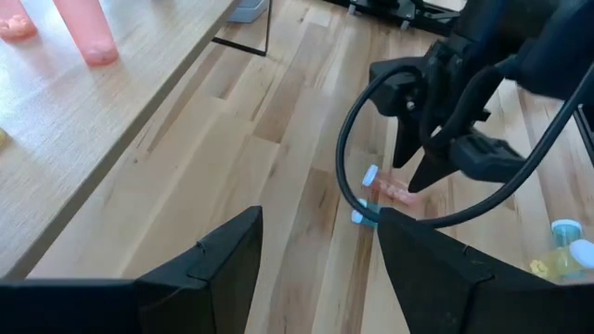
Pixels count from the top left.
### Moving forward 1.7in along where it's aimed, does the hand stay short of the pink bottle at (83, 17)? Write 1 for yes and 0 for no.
1

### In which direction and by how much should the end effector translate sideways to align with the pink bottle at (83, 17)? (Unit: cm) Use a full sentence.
The lateral offset of the pink bottle at (83, 17) from the gripper fingertips is 14.1cm to the left.

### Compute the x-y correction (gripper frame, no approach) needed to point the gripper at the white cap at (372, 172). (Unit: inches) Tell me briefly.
The gripper should go 3.0in to the right and 2.8in down.

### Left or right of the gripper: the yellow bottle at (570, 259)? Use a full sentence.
With the gripper as reference, the yellow bottle at (570, 259) sits to the right.

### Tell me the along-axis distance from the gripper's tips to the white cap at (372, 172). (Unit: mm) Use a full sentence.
Moving straight along its axis, the tool tip reaches the level of the white cap at (372, 172) after 241mm.

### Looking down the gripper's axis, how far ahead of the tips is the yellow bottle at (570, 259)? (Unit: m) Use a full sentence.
To be level with the yellow bottle at (570, 259), the gripper must still advance 0.148m.

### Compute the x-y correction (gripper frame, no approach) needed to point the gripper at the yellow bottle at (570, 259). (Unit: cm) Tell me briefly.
Move the gripper 25.4cm to the right and 12.6cm down.

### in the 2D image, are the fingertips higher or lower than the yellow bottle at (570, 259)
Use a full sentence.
In the 2D image, the fingertips appear higher than the yellow bottle at (570, 259).

